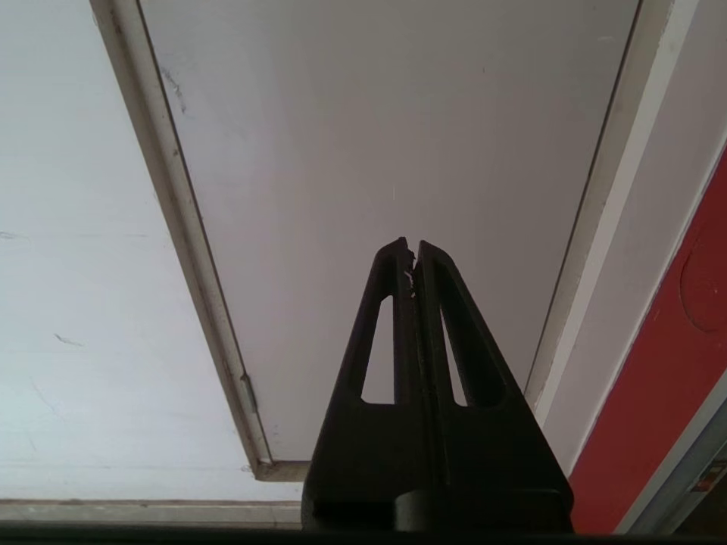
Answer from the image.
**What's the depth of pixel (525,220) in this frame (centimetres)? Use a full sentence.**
From where the picture was taken, pixel (525,220) is about 65.3 centimeters away.

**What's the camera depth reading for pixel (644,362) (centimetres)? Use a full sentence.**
Seen from the camera, pixel (644,362) lies at a depth of 69.8 centimeters.

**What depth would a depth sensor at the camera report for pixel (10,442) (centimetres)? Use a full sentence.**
Looking through the camera, pixel (10,442) is about 98.8 centimeters away.

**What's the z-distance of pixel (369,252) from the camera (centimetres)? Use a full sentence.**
The distance between the camera and pixel (369,252) comes out to 68.9 centimeters.

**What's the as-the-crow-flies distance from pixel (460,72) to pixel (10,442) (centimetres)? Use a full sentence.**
The real-world distance between pixel (460,72) and pixel (10,442) is approximately 108.6 centimeters.

